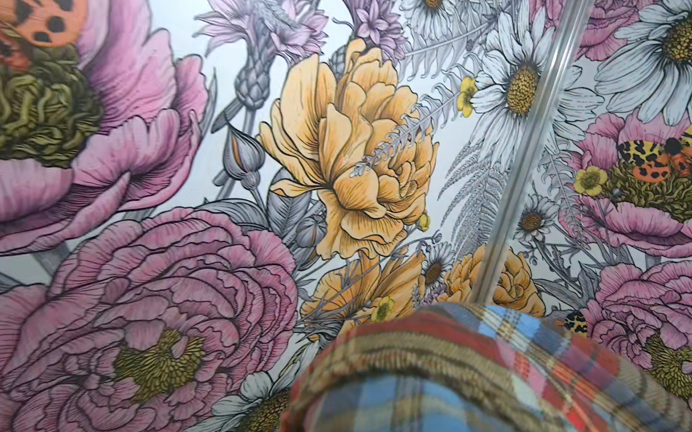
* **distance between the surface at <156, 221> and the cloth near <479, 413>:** 37.9 centimetres
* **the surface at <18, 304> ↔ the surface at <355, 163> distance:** 37.6 centimetres
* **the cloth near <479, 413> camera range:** 7.6 centimetres
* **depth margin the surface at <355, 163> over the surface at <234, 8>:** 16.9 centimetres
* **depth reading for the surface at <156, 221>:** 37.9 centimetres
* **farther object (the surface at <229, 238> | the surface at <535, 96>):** The surface at <535, 96>
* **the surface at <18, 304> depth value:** 34.3 centimetres
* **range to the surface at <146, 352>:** 43.7 centimetres
